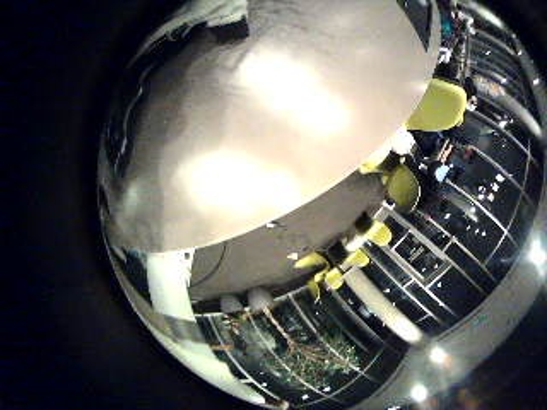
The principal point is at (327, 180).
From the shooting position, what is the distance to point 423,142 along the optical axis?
1627 millimetres

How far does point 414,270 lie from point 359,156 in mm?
3957

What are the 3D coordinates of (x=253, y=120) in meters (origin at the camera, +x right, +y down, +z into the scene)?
(-0.052, -0.042, 0.077)

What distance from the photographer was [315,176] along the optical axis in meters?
0.15

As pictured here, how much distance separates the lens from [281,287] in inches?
101.17

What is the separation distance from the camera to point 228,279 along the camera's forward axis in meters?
1.23

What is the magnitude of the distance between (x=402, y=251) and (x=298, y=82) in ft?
22.18

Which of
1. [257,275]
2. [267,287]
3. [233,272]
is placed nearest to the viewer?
[233,272]

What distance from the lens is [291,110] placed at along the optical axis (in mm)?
89

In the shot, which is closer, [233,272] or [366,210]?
[233,272]

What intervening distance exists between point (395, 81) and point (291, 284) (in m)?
4.15

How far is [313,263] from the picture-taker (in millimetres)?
2195

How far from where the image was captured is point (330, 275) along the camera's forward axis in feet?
8.53

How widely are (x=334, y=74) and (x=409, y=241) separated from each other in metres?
6.74

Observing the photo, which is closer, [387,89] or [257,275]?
[387,89]

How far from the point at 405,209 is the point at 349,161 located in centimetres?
125.4

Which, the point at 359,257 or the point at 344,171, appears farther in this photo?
the point at 359,257

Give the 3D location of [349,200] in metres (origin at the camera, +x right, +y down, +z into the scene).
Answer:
(0.328, 0.310, 1.945)

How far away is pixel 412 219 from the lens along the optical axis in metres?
4.37

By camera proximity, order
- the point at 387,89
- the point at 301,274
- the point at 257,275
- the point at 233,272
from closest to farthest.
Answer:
the point at 387,89
the point at 233,272
the point at 257,275
the point at 301,274

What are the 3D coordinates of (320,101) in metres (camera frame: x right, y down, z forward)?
(-0.007, -0.068, 0.099)

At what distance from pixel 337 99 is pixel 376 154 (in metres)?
0.77

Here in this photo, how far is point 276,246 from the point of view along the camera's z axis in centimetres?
147.3
